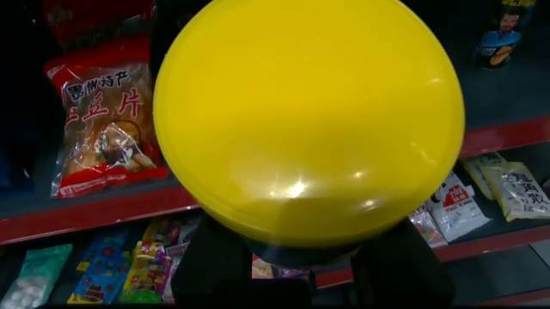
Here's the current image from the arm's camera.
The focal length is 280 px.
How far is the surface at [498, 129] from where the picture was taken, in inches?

16.1 in

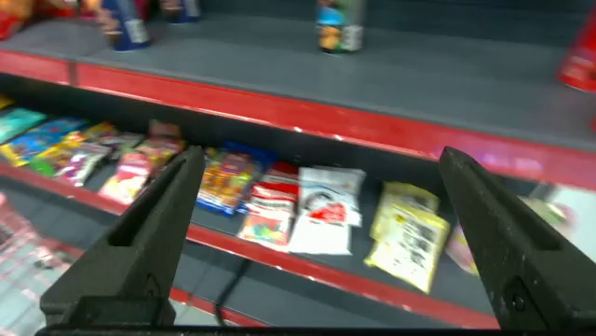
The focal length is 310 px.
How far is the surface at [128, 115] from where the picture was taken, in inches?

40.8 in

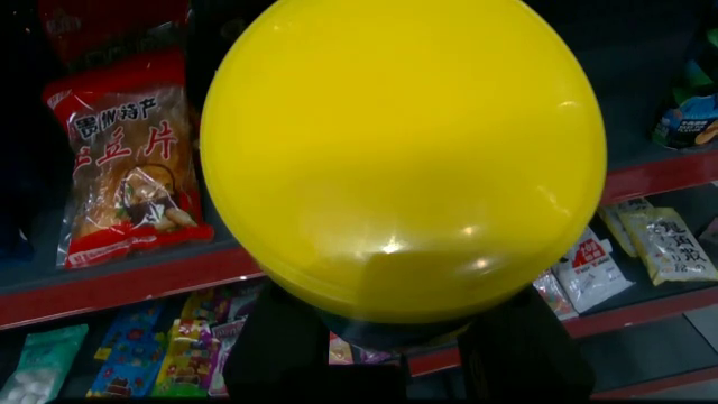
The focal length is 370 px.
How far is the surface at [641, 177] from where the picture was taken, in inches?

16.2 in

